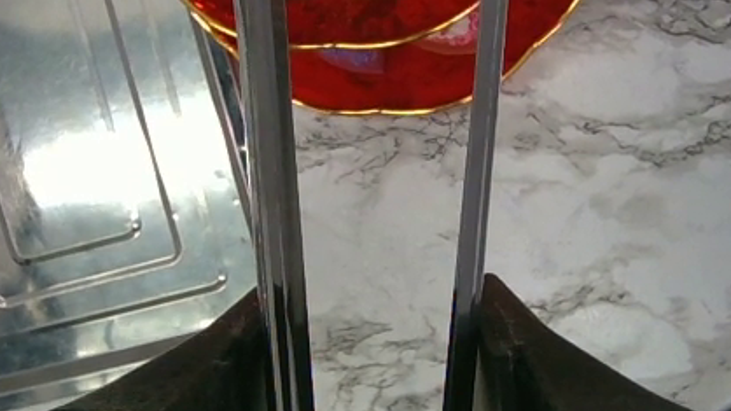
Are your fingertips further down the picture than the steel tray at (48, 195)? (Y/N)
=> Y
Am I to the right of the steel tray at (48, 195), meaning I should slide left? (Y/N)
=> Y
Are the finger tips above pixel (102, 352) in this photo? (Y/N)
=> Y
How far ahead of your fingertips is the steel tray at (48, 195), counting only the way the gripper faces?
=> 0.195 metres
